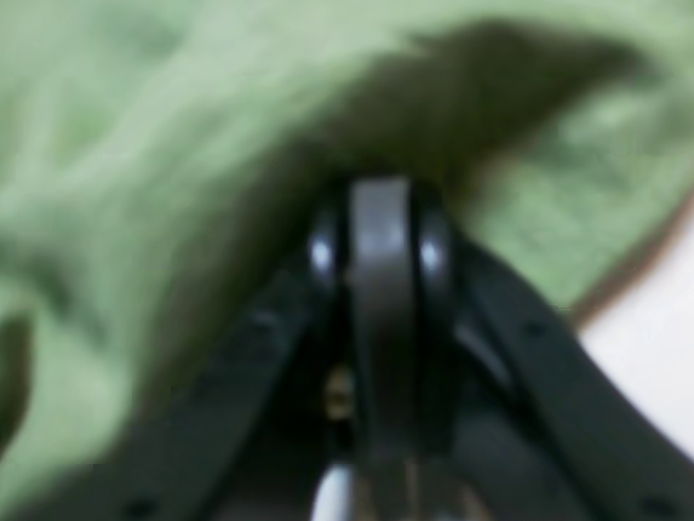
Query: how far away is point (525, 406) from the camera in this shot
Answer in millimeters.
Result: 72 millimeters.
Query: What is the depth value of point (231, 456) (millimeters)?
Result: 65 millimeters.
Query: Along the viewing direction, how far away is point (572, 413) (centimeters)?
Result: 6.7 centimeters.
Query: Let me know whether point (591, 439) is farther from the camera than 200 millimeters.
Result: No.
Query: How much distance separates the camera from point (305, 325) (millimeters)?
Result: 87 millimeters.
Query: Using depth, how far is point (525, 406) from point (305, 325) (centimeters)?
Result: 3.0 centimeters.
